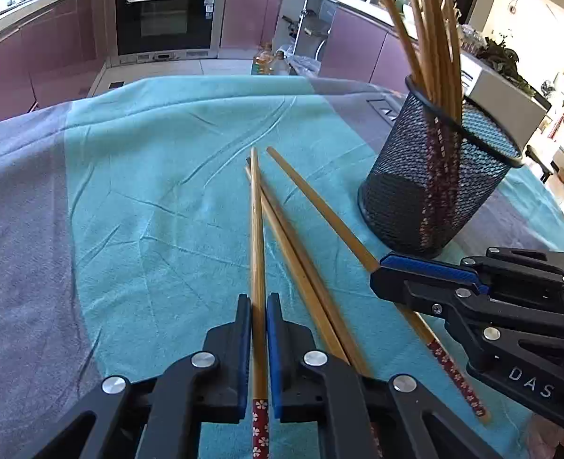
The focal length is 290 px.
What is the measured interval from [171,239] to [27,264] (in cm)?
8.8

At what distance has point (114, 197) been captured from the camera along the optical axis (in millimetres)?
153

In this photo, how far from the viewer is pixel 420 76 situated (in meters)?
0.136

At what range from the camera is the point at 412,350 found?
0.138 metres

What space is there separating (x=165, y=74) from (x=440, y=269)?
83.42 inches

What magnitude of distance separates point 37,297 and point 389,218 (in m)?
0.206

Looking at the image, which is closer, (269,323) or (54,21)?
(269,323)

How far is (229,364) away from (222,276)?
69mm

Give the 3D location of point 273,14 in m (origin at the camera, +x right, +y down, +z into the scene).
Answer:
(-0.025, -1.573, 1.702)

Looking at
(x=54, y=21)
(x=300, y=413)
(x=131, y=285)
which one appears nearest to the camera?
(x=300, y=413)

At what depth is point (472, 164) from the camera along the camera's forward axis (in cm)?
11.9

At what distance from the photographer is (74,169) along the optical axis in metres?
0.155

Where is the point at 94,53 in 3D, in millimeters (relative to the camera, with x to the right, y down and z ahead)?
(-1205, -1176, 1350)

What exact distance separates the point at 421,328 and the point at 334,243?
0.070 metres

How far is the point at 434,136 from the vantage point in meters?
0.125

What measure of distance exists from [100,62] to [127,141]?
6.840 feet

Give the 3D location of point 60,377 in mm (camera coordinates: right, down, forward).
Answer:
(-97, 67, 88)

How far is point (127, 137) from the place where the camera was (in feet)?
0.594

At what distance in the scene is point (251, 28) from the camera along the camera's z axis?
184.8 centimetres

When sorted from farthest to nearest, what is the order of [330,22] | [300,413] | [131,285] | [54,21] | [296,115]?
[330,22] → [54,21] → [296,115] → [131,285] → [300,413]

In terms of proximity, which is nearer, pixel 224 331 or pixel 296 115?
pixel 224 331

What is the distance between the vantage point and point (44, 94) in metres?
0.717
